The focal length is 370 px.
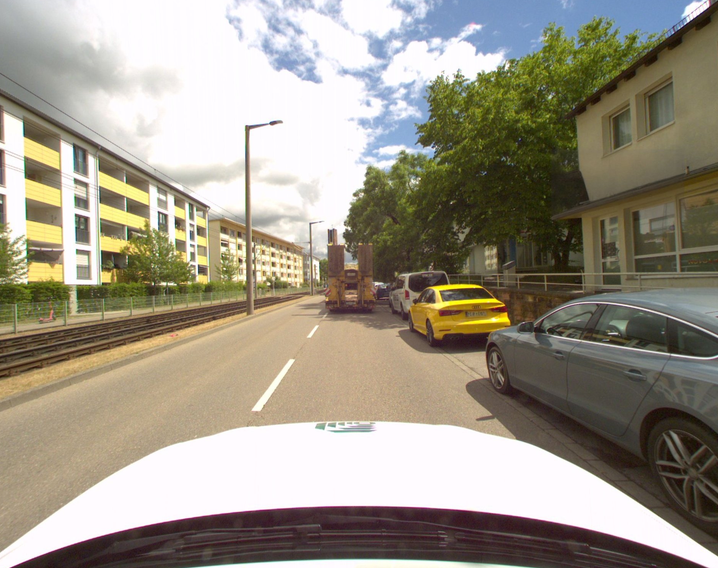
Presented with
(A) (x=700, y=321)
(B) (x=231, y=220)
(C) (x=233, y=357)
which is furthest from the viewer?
(B) (x=231, y=220)

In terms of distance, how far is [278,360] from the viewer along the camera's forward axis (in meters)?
7.32

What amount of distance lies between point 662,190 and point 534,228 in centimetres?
623

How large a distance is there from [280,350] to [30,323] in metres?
16.8

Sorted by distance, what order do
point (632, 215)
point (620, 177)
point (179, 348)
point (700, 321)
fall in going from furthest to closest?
1. point (632, 215)
2. point (620, 177)
3. point (179, 348)
4. point (700, 321)

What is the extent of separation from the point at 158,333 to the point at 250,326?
10.6 feet

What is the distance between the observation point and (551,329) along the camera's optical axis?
4364mm

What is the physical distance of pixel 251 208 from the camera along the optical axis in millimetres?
18679

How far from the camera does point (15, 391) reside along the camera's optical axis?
5330 millimetres

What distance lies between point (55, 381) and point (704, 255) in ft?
44.3

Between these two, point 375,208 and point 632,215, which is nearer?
point 632,215

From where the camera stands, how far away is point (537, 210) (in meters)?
15.9

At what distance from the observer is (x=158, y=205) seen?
40350mm

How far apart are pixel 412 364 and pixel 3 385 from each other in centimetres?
703

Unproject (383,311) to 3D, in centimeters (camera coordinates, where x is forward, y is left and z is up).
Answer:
(2003, -127, -144)

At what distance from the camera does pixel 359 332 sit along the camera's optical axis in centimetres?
1141

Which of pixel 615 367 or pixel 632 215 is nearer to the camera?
pixel 615 367

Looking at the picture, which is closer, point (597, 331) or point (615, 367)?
point (615, 367)

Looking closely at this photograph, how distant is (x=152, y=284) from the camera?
3816cm

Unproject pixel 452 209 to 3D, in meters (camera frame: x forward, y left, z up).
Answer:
(20.16, -4.93, 3.93)

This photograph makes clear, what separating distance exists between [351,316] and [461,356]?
32.4ft

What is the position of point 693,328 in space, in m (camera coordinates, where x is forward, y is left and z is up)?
(2.64, -2.25, -0.30)

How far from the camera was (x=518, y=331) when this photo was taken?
4.39 metres
